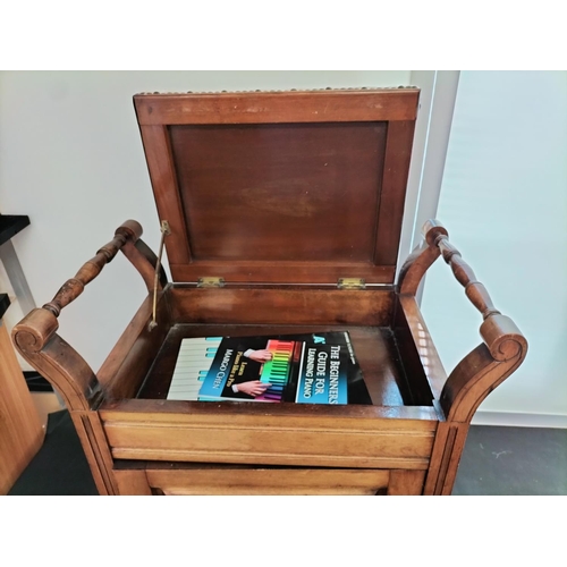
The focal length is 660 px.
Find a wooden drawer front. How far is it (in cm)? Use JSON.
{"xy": [272, 440], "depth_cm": 87.6}
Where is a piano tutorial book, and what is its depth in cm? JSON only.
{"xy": [269, 370], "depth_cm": 101.7}
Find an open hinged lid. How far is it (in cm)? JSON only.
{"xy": [281, 182], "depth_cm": 105.0}
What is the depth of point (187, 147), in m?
1.022
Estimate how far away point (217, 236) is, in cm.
110.4
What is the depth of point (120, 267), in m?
1.405
